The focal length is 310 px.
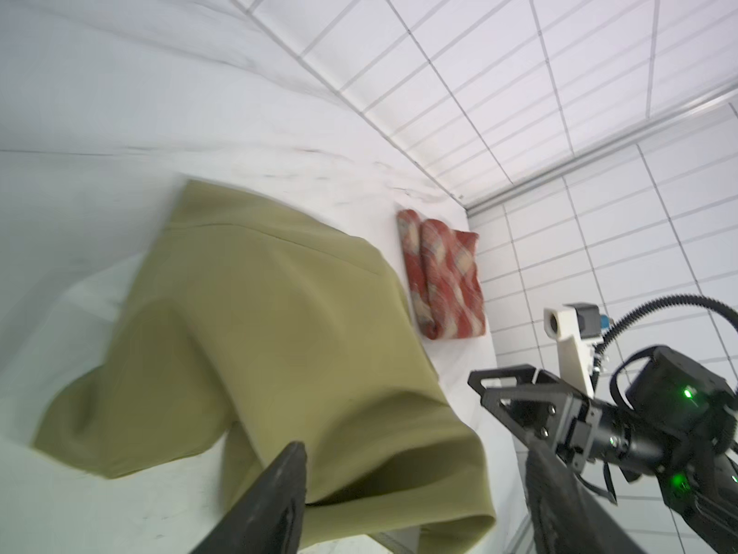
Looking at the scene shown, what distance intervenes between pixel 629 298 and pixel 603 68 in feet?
1.46

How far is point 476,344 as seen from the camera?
69.9cm

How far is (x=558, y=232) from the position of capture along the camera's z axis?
74.5cm

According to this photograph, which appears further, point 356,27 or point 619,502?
point 619,502

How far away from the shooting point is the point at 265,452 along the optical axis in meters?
0.18

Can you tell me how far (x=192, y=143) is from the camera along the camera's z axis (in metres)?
0.30

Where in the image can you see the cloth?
(262, 336)

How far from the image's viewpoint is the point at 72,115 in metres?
0.24

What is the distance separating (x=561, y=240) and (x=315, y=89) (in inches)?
25.54

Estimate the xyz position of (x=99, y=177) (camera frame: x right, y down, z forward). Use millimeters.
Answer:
(-183, -64, 237)

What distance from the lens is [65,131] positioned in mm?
231

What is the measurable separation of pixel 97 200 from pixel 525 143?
0.75 metres

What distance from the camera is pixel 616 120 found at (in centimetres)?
63.1

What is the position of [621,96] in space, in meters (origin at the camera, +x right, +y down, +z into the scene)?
(0.507, -0.341, 0.568)

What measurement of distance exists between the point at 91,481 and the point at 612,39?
30.38 inches

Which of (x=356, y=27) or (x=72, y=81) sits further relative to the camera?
(x=356, y=27)

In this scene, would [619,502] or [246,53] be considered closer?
[246,53]

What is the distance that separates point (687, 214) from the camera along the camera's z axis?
1.914 ft
